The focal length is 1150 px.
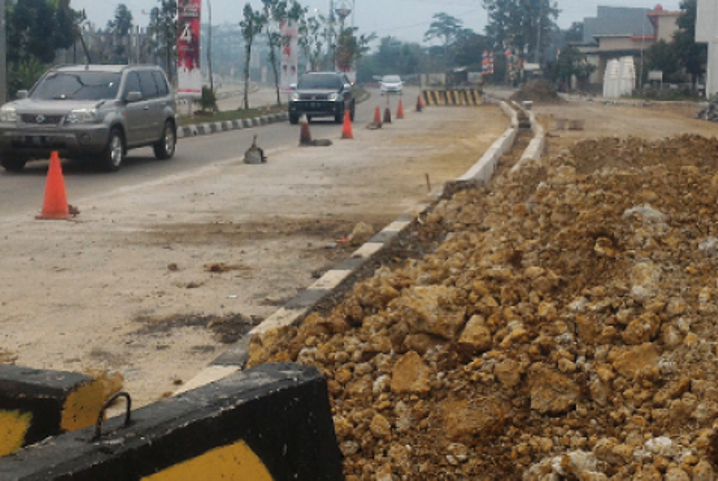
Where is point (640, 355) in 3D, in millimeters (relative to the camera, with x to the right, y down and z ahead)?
(987, 402, 4083)

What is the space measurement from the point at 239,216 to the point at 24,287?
12.9 feet

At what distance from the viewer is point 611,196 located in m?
7.02

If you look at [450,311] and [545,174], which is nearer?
[450,311]

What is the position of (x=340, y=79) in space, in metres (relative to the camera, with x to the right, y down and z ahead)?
(-0.56, -4.77, 33.95)

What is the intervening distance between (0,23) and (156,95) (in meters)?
6.27

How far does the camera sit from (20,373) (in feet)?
9.30

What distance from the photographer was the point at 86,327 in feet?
19.8

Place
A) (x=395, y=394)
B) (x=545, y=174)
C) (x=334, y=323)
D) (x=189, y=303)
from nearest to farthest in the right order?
(x=395, y=394) → (x=334, y=323) → (x=189, y=303) → (x=545, y=174)

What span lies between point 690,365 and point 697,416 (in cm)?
39

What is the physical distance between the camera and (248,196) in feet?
41.9

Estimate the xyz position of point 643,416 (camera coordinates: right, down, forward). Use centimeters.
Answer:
(91, 56, 373)

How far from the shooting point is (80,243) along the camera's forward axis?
29.8 ft

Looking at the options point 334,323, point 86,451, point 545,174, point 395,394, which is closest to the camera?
point 86,451

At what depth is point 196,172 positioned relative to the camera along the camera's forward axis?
52.8 feet

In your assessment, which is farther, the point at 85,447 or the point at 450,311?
the point at 450,311

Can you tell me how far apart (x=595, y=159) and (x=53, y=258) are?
7.12 meters

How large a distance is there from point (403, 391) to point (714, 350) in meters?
1.11

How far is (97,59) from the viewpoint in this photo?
51.5 metres

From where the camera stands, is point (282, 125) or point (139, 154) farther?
point (282, 125)

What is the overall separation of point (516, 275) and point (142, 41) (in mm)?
55937

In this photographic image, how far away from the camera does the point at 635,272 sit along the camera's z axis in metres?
4.94

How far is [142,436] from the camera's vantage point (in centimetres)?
222
